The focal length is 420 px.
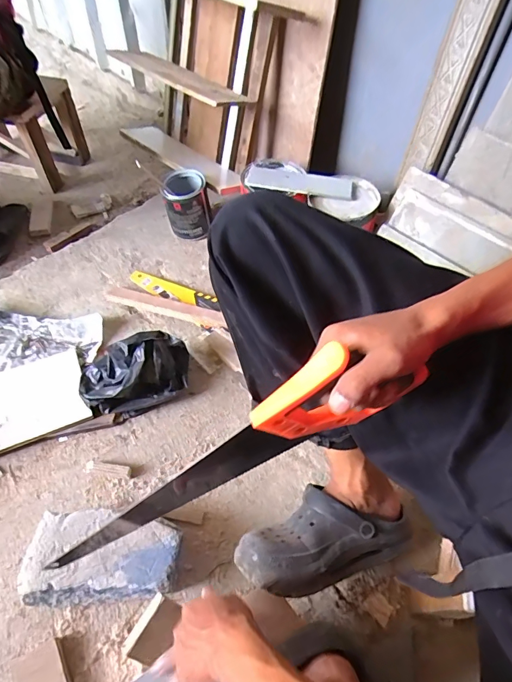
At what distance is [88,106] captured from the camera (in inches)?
63.99

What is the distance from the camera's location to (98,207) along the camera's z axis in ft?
3.925

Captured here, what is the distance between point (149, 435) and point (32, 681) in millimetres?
370

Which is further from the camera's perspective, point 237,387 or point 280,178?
point 280,178

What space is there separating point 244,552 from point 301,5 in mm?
1069

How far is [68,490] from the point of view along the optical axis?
0.685 metres

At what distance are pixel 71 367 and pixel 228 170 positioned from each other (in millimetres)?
674

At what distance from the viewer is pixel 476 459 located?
1.275 ft

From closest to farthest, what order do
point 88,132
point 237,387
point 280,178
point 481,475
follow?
point 481,475, point 237,387, point 280,178, point 88,132

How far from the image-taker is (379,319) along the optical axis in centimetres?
34.7

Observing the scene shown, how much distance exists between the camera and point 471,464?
0.388 metres

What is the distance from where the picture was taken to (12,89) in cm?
97.4

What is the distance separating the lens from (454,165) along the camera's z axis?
33.55 inches

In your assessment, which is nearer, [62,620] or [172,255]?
[62,620]

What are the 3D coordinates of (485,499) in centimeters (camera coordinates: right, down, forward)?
(20.6, 14.3, 36.8)

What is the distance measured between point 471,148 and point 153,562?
90.9 centimetres

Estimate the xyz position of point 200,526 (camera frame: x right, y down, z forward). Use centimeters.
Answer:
(-9.1, 30.3, 66.0)

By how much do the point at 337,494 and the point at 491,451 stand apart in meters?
0.251

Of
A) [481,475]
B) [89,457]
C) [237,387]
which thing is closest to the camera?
[481,475]

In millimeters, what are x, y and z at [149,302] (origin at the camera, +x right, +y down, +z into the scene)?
(-236, -83, 920)

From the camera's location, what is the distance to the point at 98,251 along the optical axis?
3.383 ft

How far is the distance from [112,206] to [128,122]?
531 millimetres

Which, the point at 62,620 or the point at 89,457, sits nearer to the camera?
the point at 62,620
